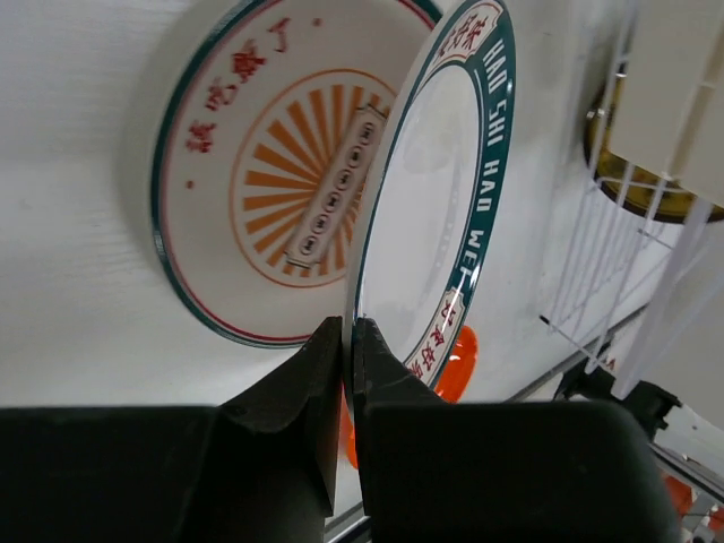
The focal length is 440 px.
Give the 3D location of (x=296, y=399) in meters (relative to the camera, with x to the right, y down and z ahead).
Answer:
(-0.012, 0.022, 0.080)

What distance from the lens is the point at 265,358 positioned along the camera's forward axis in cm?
25.4

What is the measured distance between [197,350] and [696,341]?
3.367 ft

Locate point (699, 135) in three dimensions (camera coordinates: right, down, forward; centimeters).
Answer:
(18.1, -7.7, 23.6)

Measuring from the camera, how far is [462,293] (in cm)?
25.4

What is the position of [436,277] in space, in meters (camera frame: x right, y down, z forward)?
(0.038, 0.000, 0.239)

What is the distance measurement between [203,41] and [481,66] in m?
0.109

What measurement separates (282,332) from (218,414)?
20.7cm

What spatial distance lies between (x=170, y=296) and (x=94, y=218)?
0.048 metres

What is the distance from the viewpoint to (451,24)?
13.6 centimetres

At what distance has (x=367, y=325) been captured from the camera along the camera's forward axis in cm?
13.2

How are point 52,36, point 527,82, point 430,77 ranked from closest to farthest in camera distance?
point 52,36
point 430,77
point 527,82

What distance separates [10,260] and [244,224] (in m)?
0.085

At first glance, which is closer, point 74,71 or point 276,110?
point 74,71

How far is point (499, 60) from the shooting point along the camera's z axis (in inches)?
7.43

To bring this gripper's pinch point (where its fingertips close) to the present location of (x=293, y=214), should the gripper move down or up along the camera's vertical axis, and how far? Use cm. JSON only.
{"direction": "up", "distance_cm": 4.7}

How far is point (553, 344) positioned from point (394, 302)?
0.488m

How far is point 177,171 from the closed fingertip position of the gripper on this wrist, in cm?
8.8

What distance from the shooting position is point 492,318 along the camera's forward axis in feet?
1.439

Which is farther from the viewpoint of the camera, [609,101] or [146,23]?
[609,101]

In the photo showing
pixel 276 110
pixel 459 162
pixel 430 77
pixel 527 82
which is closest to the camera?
pixel 430 77

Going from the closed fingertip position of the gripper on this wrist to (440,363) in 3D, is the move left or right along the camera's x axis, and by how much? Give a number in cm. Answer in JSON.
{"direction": "right", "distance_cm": 4.7}

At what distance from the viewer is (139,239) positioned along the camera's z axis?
0.573 ft

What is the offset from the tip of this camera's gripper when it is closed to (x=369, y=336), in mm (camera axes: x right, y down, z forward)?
(7, 0, -29)

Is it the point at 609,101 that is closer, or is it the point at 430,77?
the point at 430,77

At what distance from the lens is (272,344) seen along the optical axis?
0.240 metres

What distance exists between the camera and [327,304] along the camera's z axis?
256 millimetres
